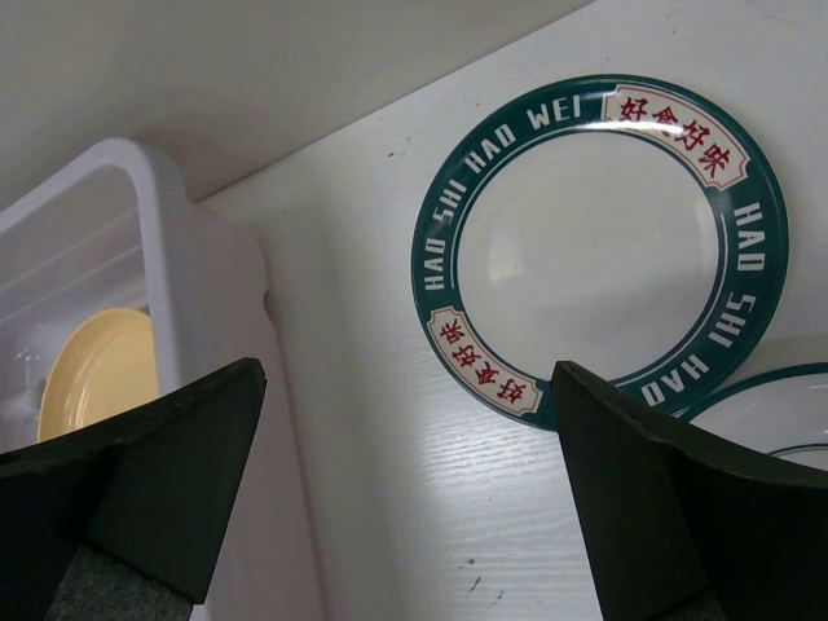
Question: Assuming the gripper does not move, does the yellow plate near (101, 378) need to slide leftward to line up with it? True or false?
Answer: false

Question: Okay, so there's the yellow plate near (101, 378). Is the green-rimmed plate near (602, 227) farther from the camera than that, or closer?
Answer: closer

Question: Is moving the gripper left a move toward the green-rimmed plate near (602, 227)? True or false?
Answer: false

